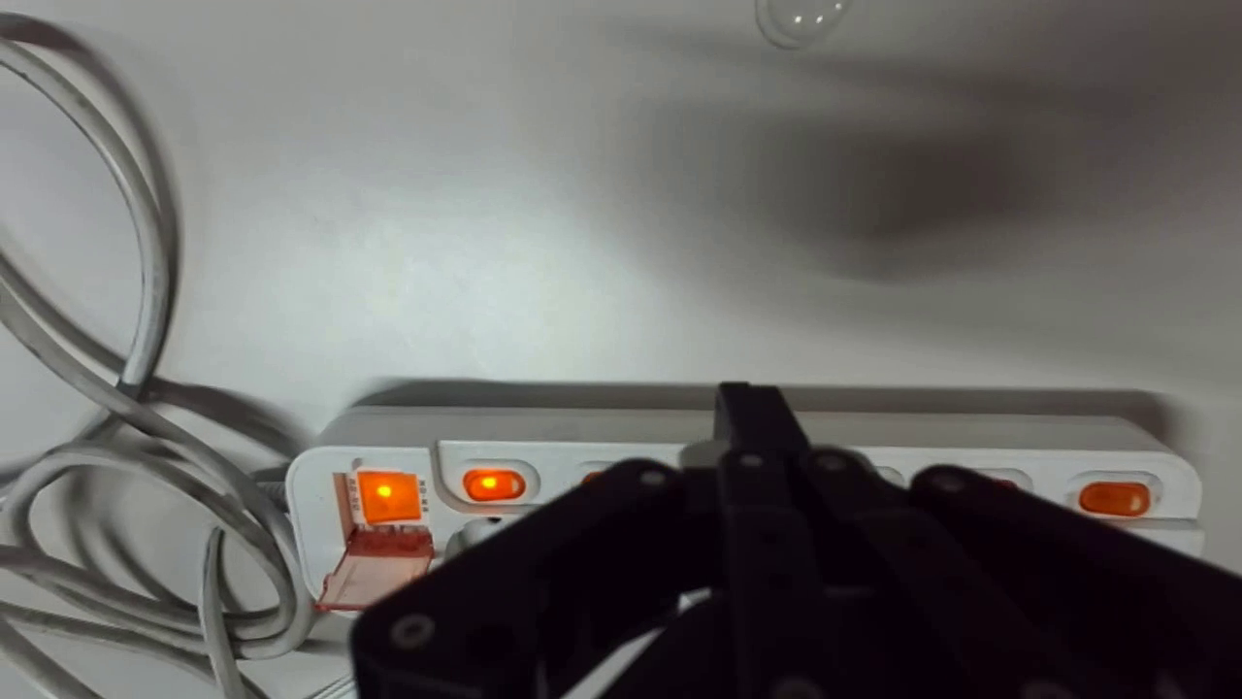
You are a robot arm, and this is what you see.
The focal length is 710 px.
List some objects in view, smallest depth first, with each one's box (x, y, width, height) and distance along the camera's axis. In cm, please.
1. white power strip: [286, 408, 917, 189]; 25.0 cm
2. gray power cord: [0, 13, 312, 686]; 28.1 cm

